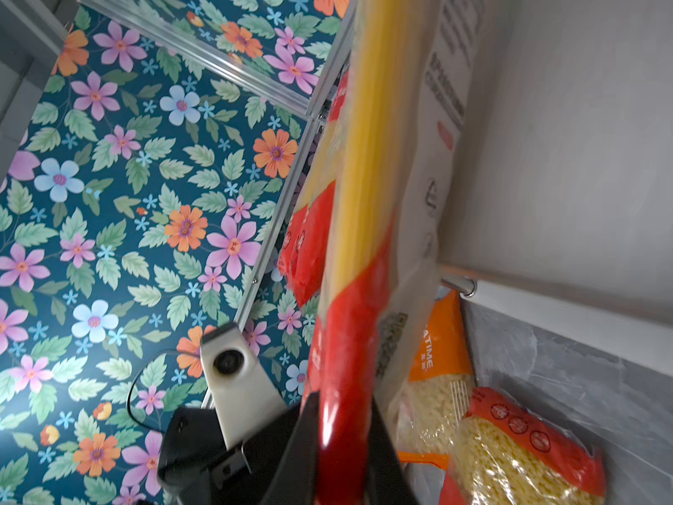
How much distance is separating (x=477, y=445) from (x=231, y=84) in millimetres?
841

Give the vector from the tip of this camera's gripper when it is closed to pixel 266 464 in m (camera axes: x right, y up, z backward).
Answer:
(-0.051, -0.100, -0.118)

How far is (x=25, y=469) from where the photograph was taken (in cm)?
61.2

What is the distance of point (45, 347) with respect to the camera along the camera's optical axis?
24.29 inches

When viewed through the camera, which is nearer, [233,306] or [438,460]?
[438,460]

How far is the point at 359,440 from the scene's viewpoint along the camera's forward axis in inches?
2.70

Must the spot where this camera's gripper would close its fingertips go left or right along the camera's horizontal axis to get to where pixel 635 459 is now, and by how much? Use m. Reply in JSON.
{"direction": "right", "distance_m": 0.299}

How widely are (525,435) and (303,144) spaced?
0.680 m

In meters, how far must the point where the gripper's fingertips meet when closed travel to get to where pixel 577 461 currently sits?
0.360

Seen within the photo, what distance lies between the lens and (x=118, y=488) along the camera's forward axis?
2.168 ft

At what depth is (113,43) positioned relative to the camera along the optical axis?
2.034ft

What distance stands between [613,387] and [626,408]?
0.068 ft

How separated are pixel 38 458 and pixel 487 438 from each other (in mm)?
887

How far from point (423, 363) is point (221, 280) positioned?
501 mm

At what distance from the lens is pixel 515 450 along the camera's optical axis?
34.4 centimetres

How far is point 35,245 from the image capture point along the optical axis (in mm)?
606

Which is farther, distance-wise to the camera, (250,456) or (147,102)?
(147,102)

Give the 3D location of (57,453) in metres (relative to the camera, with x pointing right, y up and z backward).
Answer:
(-0.606, -0.406, -0.627)

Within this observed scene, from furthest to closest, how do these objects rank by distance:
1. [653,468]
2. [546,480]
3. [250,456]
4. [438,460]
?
[438,460], [546,480], [653,468], [250,456]

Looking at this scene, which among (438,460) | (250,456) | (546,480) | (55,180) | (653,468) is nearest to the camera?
(250,456)

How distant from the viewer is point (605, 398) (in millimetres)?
319

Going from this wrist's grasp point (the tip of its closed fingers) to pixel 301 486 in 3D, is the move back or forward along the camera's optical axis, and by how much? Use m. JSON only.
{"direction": "back", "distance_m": 0.037}

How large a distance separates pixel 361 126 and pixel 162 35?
82.1 centimetres

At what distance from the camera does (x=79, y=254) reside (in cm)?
62.8

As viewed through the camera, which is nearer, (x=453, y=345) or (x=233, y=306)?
(x=453, y=345)

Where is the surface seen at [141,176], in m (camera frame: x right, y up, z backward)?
(-0.454, 0.166, -0.653)

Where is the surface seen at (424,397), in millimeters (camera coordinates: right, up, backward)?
(159, -243, -514)
